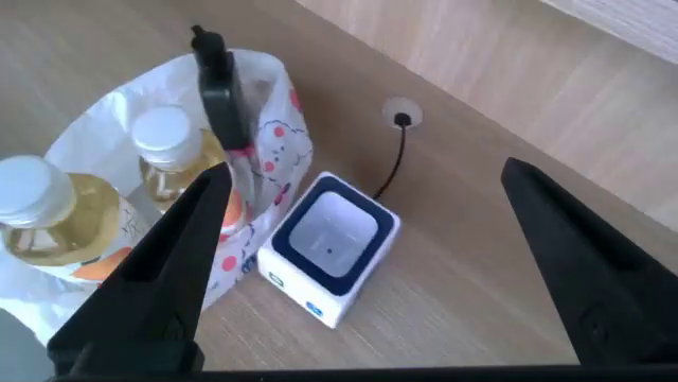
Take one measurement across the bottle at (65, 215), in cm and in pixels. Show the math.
Physical size ≈ 6.8 cm
Edges: (43, 271), (82, 174)
Size in pixels = √((82 - 43)² + (271 - 174)²) = 105 px
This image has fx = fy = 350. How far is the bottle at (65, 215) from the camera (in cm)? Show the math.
Distance = focal length · physical size / size in pixels = 350 · 6.8 / 105 = 22.7 cm
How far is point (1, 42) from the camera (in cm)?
48.6
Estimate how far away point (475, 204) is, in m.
0.415
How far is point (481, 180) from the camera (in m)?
0.432
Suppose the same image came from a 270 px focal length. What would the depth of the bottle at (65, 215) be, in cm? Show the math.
Distance = focal length · physical size / size in pixels = 270 · 6.8 / 105 = 17.5 cm
